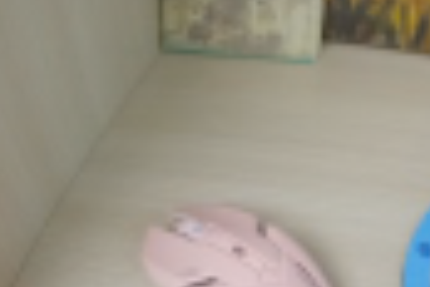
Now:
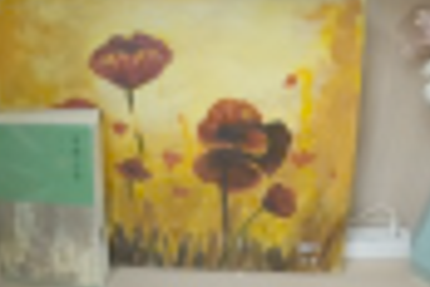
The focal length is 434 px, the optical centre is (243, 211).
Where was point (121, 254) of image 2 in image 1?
[339, 23]
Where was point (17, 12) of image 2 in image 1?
out of view
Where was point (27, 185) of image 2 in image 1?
out of view
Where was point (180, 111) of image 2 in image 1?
out of view
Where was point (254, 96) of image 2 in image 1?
out of view
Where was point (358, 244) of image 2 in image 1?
out of view
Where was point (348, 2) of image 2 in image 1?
out of view
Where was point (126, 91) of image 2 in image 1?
out of view
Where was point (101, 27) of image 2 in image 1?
out of view
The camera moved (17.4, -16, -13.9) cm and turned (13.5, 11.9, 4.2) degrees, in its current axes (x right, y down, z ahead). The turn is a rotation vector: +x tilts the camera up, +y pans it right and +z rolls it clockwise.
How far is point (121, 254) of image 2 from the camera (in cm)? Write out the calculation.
In image 1: (339, 23)
Lens distortion: too large to triangulate
Depth by eye ≈ 61.2 cm
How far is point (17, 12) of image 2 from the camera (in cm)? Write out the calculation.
In image 1: out of view, so can't triangulate
Depth by eye ≈ 47.7 cm
